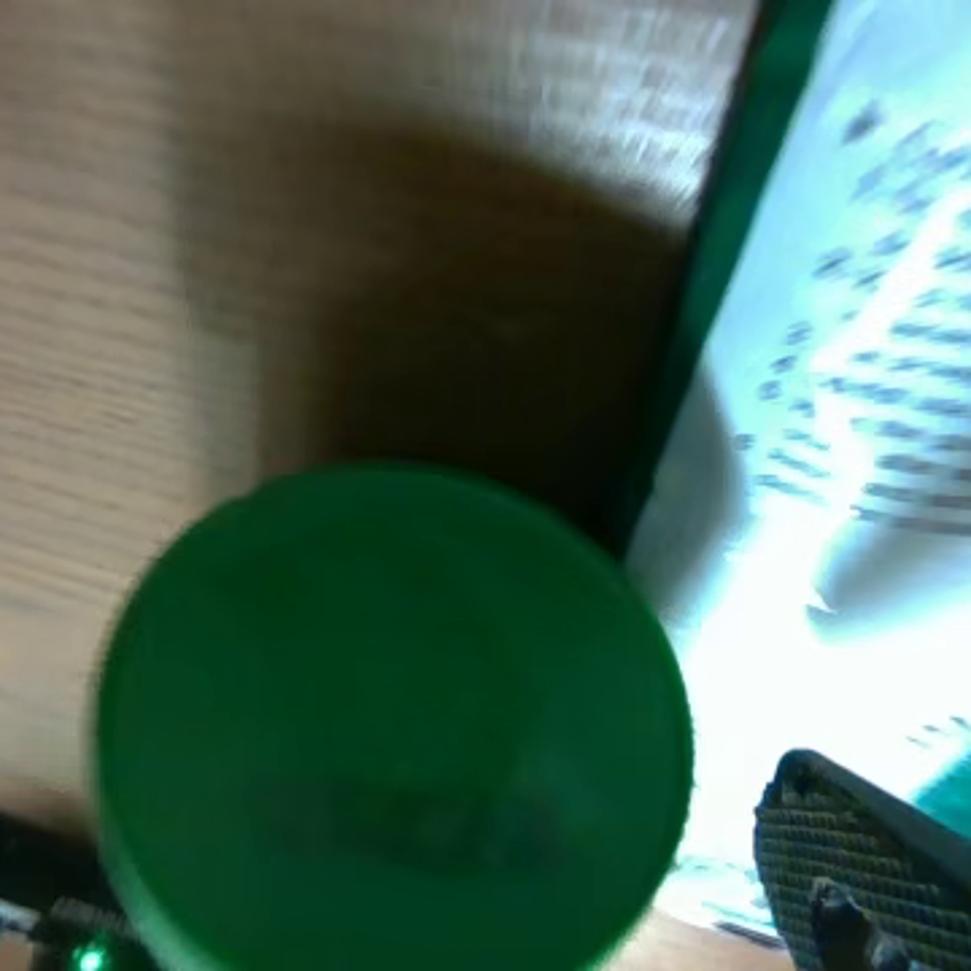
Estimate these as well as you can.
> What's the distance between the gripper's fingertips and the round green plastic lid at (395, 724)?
The separation between the fingertips and the round green plastic lid at (395, 724) measures 13 millimetres.
